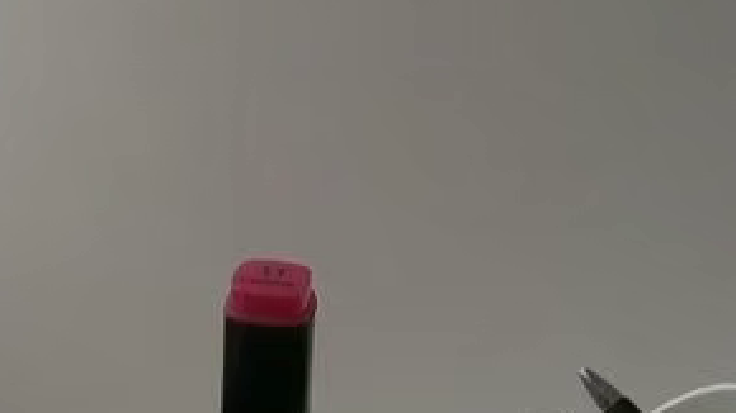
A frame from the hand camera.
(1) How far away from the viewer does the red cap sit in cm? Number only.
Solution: 15.6
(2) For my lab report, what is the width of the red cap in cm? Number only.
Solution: 1.3
